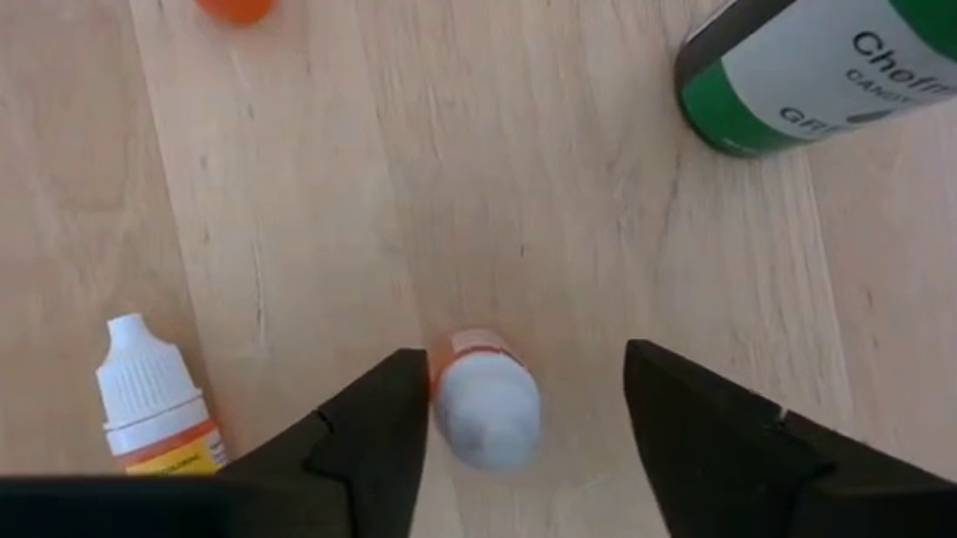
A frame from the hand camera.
If the tiny food coloring bottle at pixel (487, 410) shifted slightly left in the frame, would the horizontal distance between the tiny food coloring bottle at pixel (487, 410) and the green-labelled bottle at pixel (834, 47) shrink?
=> No.
Relative to the gripper in the camera image, which side does the green-labelled bottle at pixel (834, 47) occupy, left or right?
=> Right.
